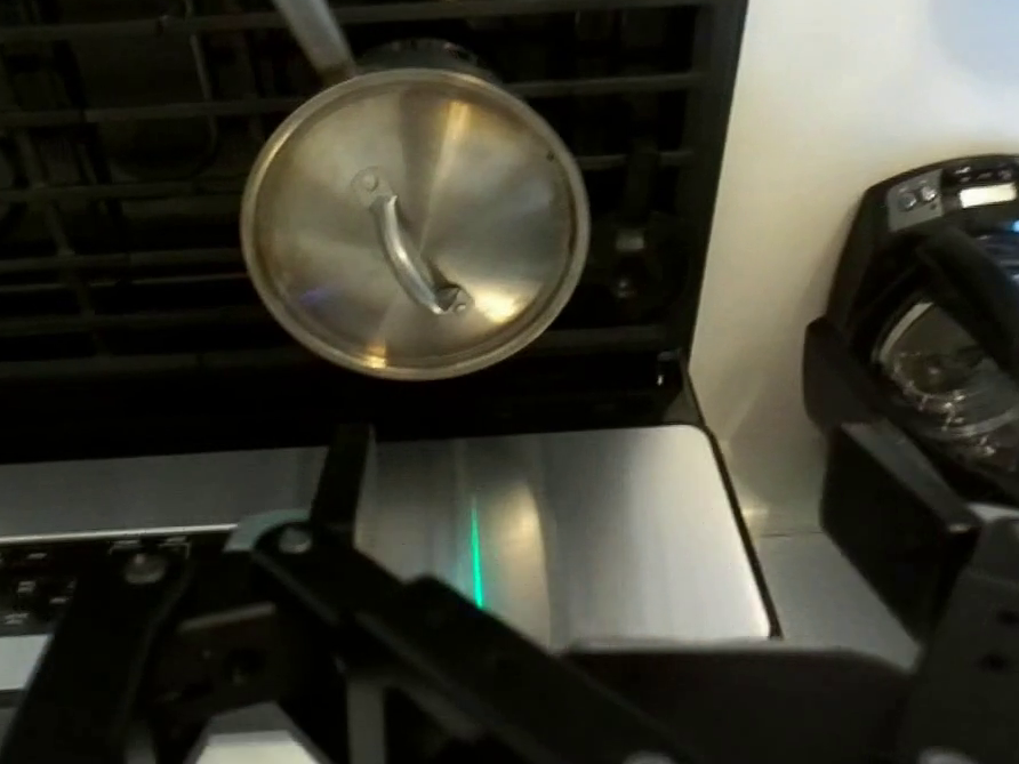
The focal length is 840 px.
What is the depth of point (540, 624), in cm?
48.9
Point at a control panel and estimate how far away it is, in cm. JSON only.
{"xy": [10, 586], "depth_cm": 51.7}
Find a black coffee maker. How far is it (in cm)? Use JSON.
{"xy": [976, 331], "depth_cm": 52.3}
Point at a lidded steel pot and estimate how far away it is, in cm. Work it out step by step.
Pixel: (484, 204)
Edge pixels: (256, 161), (574, 161)
Apparent size = 574 - 256 = 318 px
True size ~ 16.7 cm
Distance from the camera = focal length * true size / apparent size = 840 * 16.7 / 318 = 44.1 cm
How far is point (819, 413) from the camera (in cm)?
68.2
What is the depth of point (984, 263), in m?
0.53
